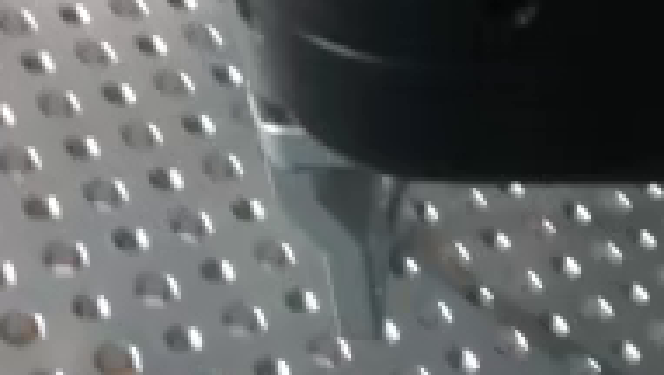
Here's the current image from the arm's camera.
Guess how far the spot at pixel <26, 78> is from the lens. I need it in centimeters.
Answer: 26.9cm
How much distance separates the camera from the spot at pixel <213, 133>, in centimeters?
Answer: 27.2cm
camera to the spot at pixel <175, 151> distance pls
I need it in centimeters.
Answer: 26.6cm
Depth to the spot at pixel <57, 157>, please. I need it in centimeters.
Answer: 25.6cm
